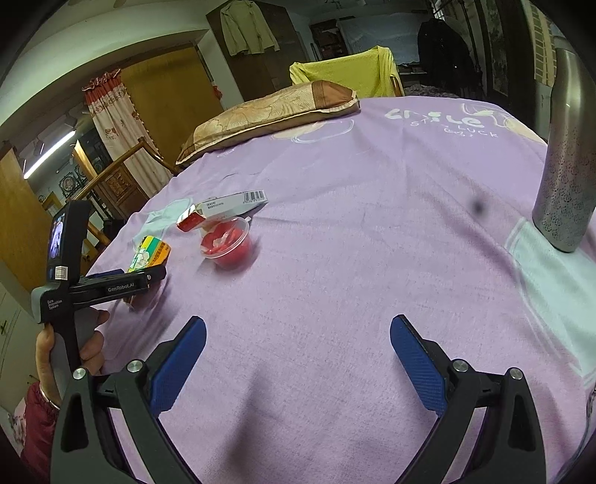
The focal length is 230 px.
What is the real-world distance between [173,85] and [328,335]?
2547mm

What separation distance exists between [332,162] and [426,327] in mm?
274

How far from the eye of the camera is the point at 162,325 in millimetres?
201

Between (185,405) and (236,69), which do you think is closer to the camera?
(185,405)

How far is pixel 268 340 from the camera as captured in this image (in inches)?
6.25

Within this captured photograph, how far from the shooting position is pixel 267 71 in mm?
1760

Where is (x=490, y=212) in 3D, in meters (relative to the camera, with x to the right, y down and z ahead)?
(0.183, -0.040, 0.161)

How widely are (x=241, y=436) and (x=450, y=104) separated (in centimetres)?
74.2

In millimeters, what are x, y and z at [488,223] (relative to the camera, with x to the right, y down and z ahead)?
(172, -28, 155)

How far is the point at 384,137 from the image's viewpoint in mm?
338

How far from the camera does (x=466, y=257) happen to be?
0.483ft

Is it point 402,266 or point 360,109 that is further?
point 360,109

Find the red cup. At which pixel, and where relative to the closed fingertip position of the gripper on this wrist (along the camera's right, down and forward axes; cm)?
(229, 244), offset (-6.8, -4.6, 8.3)

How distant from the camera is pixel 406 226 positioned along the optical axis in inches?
7.51

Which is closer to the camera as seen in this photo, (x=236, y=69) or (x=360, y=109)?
(x=360, y=109)

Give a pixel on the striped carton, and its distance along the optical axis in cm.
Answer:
(148, 253), 26.7 cm

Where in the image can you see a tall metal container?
[566,167]

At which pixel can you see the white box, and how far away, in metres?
(227, 205), 0.232 metres

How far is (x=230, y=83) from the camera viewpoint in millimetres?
1944

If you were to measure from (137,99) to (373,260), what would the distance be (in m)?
2.27

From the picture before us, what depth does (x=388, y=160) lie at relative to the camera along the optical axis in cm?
27.9
